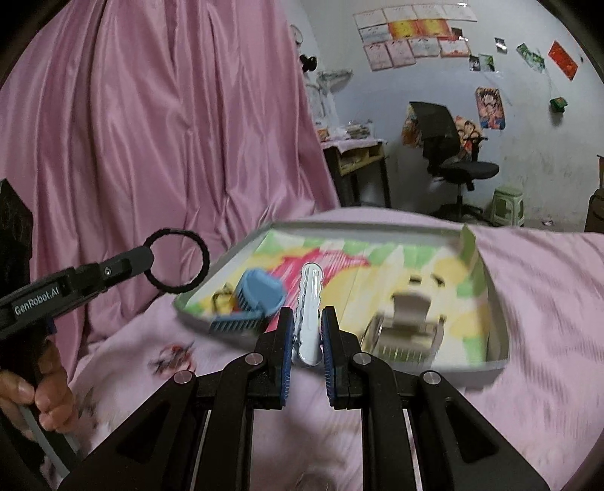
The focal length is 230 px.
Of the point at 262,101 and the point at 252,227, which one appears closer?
the point at 252,227

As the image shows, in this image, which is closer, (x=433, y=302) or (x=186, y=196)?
(x=433, y=302)

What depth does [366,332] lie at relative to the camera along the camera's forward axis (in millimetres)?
196

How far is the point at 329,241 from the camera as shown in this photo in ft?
1.28

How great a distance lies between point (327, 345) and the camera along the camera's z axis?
8.6cm

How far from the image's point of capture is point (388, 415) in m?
0.05

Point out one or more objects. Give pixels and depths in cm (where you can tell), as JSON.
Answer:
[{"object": "office chair", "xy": [449, 155], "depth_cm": 137.9}, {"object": "white wavy hair clip", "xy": [308, 298], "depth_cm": 12.0}, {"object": "pink bedsheet", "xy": [547, 302]}, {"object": "pink curtain", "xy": [150, 113], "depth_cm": 45.0}, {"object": "shallow tray", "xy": [498, 340]}]

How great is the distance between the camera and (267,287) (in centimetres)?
24.1

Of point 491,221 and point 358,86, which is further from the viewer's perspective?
point 358,86

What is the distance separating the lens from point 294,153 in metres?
0.94

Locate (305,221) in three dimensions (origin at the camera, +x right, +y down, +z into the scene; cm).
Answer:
(0.2, -5.9, 41.0)

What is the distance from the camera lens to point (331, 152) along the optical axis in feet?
3.03

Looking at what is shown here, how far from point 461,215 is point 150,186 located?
6.075ft

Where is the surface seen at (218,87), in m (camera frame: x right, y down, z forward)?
(-0.351, -0.684, 0.719)

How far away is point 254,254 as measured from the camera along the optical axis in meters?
0.39

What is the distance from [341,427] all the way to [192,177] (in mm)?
642

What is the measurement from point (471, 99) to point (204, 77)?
1.90 meters

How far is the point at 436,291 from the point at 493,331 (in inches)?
3.70
